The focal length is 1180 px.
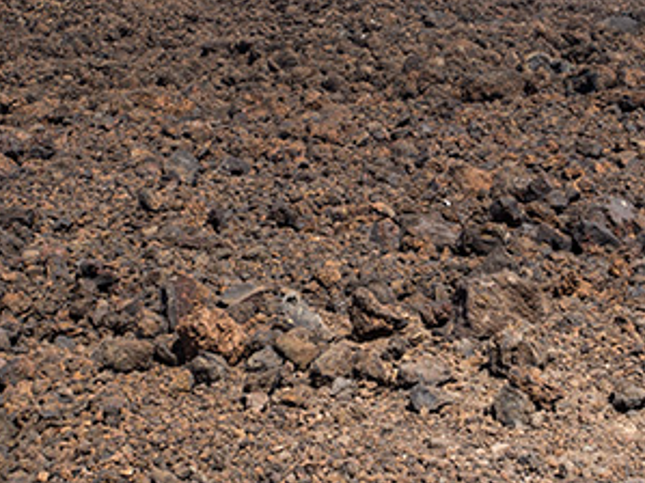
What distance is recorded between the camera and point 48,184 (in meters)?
6.67

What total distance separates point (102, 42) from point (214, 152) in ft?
10.0

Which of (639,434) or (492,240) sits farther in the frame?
(492,240)

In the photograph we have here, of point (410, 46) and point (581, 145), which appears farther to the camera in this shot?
point (410, 46)

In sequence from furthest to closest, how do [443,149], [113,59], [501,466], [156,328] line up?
[113,59] → [443,149] → [156,328] → [501,466]

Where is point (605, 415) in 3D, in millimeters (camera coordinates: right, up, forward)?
(1120, -684, 4735)

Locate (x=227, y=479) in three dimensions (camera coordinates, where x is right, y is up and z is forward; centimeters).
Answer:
(-33, -84, 420)

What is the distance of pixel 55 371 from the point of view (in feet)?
16.1

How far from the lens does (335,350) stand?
504 centimetres

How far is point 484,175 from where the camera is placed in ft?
22.0

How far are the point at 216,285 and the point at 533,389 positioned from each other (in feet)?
5.30

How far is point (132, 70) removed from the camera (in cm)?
894

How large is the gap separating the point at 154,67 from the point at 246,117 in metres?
1.39

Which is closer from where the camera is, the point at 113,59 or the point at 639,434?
the point at 639,434

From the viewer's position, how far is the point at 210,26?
34.3 ft

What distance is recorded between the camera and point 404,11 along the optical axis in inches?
426

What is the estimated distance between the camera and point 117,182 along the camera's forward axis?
673cm

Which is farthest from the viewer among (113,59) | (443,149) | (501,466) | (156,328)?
(113,59)

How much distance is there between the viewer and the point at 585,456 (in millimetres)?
4457

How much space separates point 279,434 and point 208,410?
341 mm

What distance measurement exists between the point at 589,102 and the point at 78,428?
4.89 m

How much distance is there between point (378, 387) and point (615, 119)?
3683 mm

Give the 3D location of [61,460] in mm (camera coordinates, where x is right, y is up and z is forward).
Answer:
(-955, -797, 4349)
